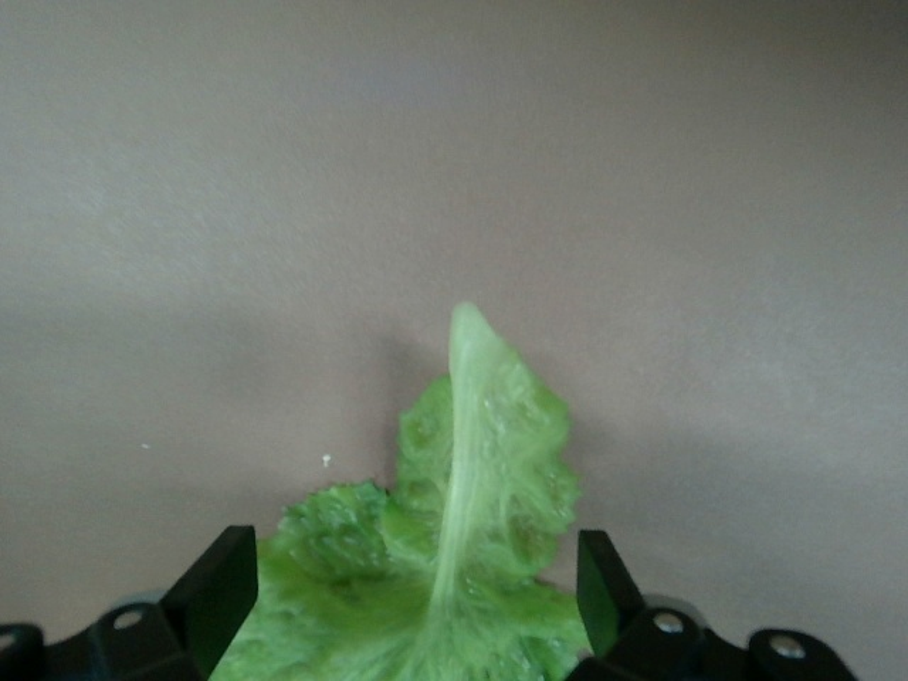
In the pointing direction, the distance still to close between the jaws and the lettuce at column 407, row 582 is 0.006 metres.
